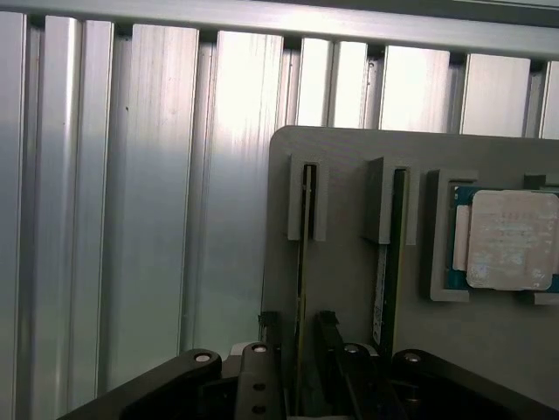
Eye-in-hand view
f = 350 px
[request] At what distance from the camera does the grey holder @ column 349, row 157 appear? I need it in cm. Don't guess: give None if it isn't shown.
[reply] 16
[request] Locate a processor chip and estimate the distance from the camera (cm). Don't guess: give None if it isn't shown.
[reply] column 511, row 241, 15 cm
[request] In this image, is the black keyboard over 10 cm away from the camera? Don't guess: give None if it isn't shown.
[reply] None
[request] At which pixel can you see any ram, and how far away, in cm? Don't guess: give None if it isn't shown.
[reply] column 303, row 254, 14 cm
[request] How far into the scene is point column 517, row 225, counting from the camera? I need it in cm.
[reply] 15
[request] depth of point column 341, row 299
I need it in cm.
[reply] 16
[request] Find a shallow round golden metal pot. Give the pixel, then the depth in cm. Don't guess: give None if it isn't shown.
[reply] None
